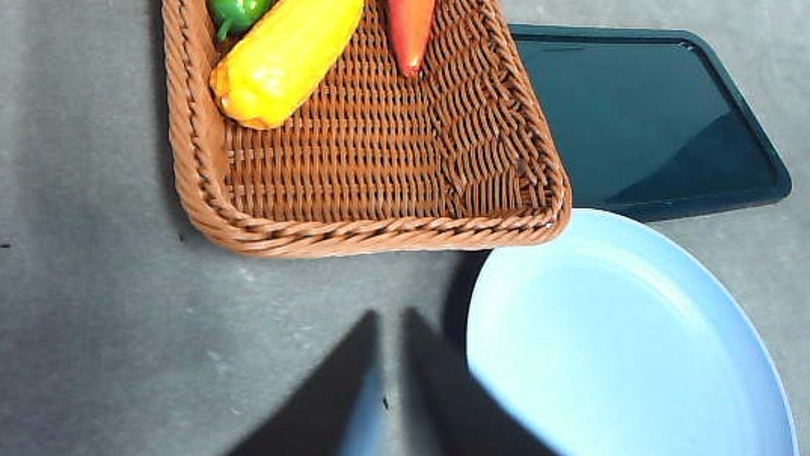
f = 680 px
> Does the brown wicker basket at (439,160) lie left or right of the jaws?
To bring the tool in line with the brown wicker basket at (439,160), nudge it right.
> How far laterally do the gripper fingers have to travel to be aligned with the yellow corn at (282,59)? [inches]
The horizontal offset in the image from the tool tip to the yellow corn at (282,59) is 2.2 inches to the left.
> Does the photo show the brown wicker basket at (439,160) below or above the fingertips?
The brown wicker basket at (439,160) appears above the fingertips in the photo.
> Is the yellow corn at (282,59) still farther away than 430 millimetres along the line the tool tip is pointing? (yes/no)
No
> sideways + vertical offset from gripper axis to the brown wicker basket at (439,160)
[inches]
In the tool frame, pointing the fingers straight at the brown wicker basket at (439,160) calls for a shift of 1.0 inches to the right and 2.7 inches down.
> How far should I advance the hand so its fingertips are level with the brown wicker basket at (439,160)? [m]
In the gripper's forward direction, the gap from the tips to the brown wicker basket at (439,160) measures 0.273 metres.
